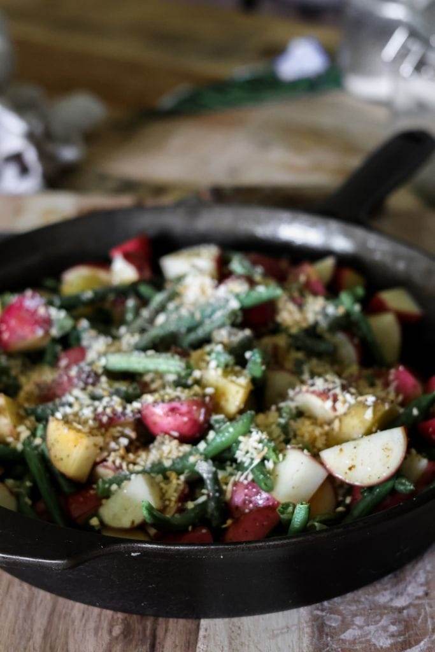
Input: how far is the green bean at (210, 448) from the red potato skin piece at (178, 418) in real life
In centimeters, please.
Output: Around 2.5 centimetres
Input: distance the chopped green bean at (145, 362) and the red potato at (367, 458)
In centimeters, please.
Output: Around 14.6 centimetres
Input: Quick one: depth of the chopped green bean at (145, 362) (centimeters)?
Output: Around 68.8 centimetres
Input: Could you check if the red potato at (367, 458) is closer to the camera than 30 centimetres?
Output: Nope
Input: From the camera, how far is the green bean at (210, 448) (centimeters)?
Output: Around 64.3 centimetres
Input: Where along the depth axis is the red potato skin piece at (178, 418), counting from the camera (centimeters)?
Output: Around 64.7 centimetres
